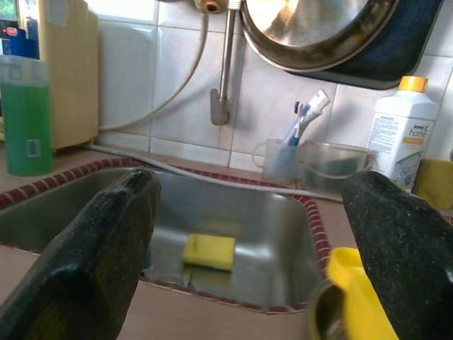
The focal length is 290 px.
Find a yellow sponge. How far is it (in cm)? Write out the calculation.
Position in the image: (208, 251)
Endpoints: (185, 246), (233, 255)
Size in the image = √((233 − 185)² + (255 − 246)²) = 49 px
Real size ≈ 9.2 cm
Depth = focal length × real size ÷ size in the image = 290 × 9.2 ÷ 49 = 54.4 cm
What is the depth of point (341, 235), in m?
0.376
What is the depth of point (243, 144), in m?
0.614
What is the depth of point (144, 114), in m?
0.637
